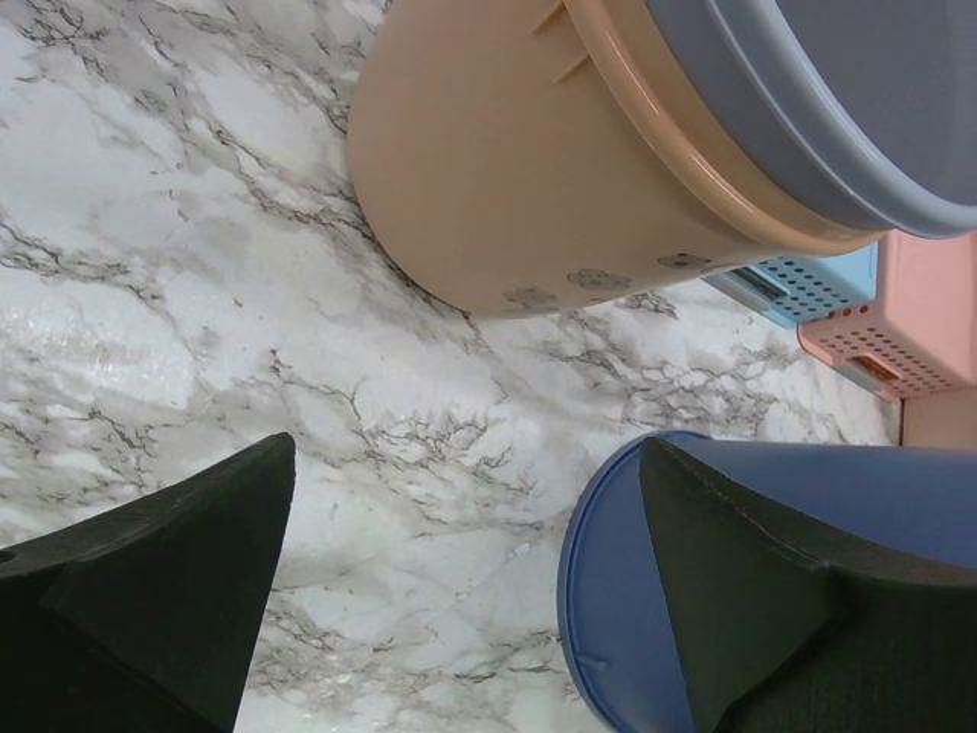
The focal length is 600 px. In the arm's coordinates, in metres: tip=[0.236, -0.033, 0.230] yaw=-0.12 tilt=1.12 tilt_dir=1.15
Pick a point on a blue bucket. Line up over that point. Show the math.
Blue bucket: at (599, 602)
Where the gripper would land: (274, 461)
Offset right in the image ≈ 0.206 m
Offset up in the image ≈ -0.091 m
Image right, in the arm's axes = (cos(yaw), sin(yaw)) = (cos(-0.12), sin(-0.12)) = (0.993, -0.120)
Image up, in the arm's axes = (-sin(yaw), cos(yaw)) = (0.120, 0.993)
Move = offset right × image right + offset up × image up = 0.206 × (0.993, -0.120) + (-0.091) × (0.120, 0.993) = (0.194, -0.115) m
Goal = tip + move = (0.236, -0.033) + (0.194, -0.115) = (0.430, -0.148) m
Length of the move = √(0.194² + (-0.115)²) = 0.226 m
Lined up to begin with (within 0.02 m)? 0.226 ≥ 0.02, so no
